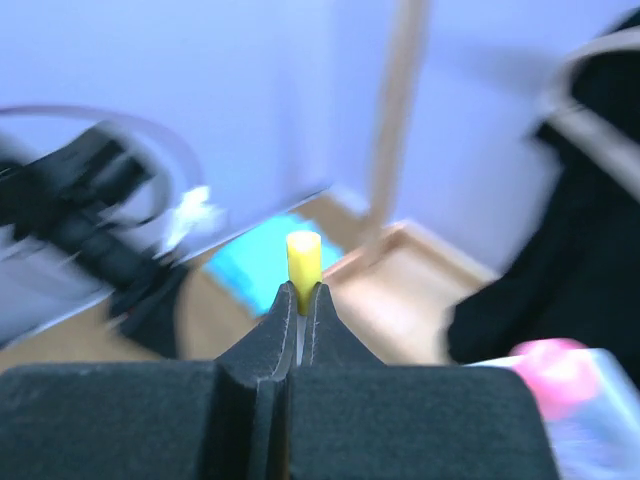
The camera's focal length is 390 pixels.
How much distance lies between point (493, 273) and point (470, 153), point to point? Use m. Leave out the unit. 0.209
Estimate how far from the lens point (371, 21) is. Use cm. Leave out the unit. 66.8
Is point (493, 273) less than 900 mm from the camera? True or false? True.
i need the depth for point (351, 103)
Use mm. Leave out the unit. 791
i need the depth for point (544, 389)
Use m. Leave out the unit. 0.232
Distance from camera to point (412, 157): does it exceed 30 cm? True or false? True.
